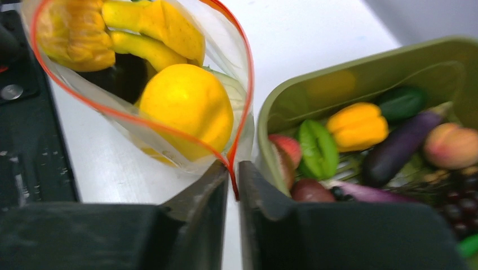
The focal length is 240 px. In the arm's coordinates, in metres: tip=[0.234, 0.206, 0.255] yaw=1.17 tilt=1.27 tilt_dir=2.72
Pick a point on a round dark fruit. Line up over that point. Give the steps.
Round dark fruit: at (452, 211)
Spot straight below the gripper: (219, 206)
Gap right in the image ≈ 0.306 m
Gap up in the image ≈ -0.010 m
Image right, in the arm's axes = (cos(yaw), sin(yaw)) = (cos(1.17), sin(1.17)) = (0.390, 0.921)
Image up, in the arm's axes = (-sin(yaw), cos(yaw)) = (-0.921, 0.390)
Move = gap right × image right + gap up × image up = 0.306 × (0.390, 0.921) + (-0.010) × (-0.921, 0.390) = (0.129, 0.278) m
Target = tip + move = (0.234, 0.206) + (0.129, 0.278) = (0.363, 0.484) m
Distance to move = √(0.129² + 0.278²) = 0.306 m
Lined up before moving (within 0.02 m)? 0.306 ≥ 0.02, so no
